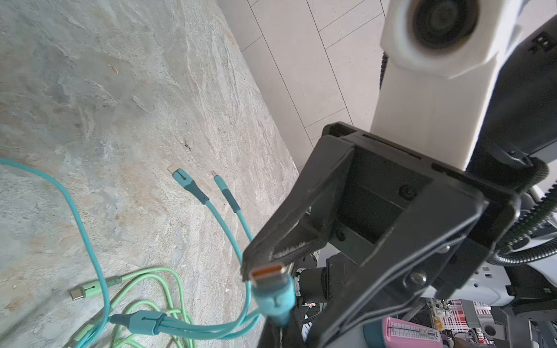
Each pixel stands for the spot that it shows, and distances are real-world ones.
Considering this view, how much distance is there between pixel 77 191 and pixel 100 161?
36 millimetres

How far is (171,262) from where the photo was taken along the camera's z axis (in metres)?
0.27

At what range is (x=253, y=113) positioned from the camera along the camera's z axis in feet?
1.71

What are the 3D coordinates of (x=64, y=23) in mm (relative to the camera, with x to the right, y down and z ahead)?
(-222, -146, 252)

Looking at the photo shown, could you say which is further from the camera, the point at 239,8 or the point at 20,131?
the point at 239,8

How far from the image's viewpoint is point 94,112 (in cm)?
25.0

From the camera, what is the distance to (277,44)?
0.58 m

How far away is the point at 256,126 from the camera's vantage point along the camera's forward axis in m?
0.52

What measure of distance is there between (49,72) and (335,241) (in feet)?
0.97

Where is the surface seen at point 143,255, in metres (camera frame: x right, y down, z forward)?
(-0.144, 0.082, 0.247)

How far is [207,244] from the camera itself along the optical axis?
1.046 feet

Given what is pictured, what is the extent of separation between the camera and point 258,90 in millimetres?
570

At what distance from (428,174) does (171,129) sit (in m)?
0.32

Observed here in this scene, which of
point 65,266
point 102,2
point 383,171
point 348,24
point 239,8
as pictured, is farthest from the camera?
point 239,8

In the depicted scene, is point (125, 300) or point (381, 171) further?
point (125, 300)

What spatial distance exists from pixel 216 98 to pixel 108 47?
0.17m

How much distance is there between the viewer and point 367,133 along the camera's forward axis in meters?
0.13

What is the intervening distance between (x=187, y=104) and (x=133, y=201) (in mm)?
168

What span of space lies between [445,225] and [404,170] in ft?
0.09

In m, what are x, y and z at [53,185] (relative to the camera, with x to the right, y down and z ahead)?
(-0.194, 0.010, 0.203)

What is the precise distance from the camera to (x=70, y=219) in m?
0.21

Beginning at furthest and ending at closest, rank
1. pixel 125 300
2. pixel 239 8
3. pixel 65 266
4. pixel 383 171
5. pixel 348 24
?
1. pixel 239 8
2. pixel 348 24
3. pixel 125 300
4. pixel 65 266
5. pixel 383 171

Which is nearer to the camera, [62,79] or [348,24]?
[62,79]
